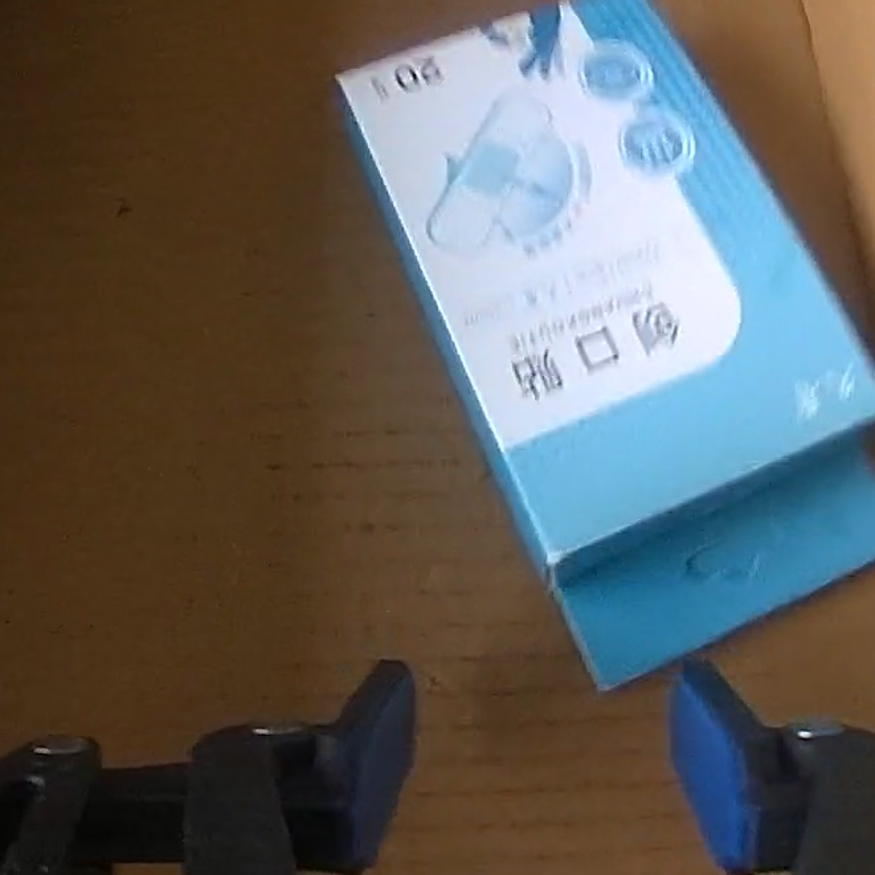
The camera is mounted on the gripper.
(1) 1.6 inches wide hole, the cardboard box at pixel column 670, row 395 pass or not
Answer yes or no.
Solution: No
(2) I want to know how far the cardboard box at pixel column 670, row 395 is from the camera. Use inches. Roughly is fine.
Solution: 7
